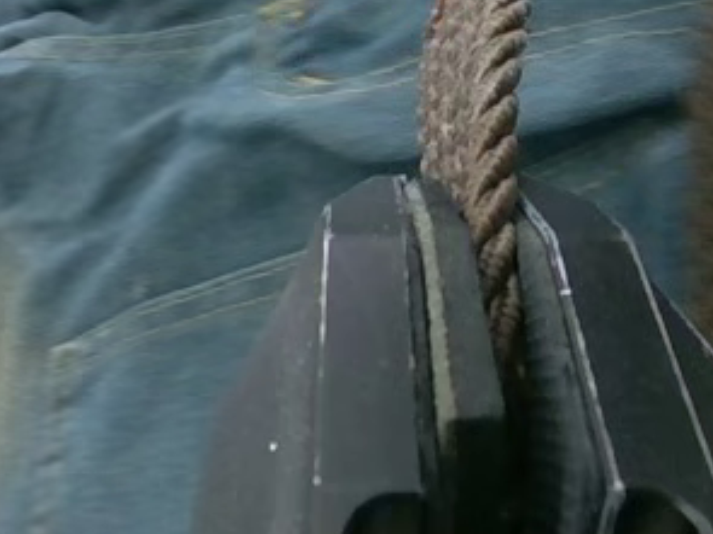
straight-line distance the surface at (402, 76) to the surface at (117, 457) (cm):
12.1
the surface at (204, 148) depth (from camera) (cm):
26.4
the surface at (61, 484) depth estimate (cm):
25.6
camera proximity the surface at (117, 457) vs the surface at (109, 68):
surface at (117, 457)
dist the surface at (109, 68) to the surface at (61, 484) (cm):
12.9
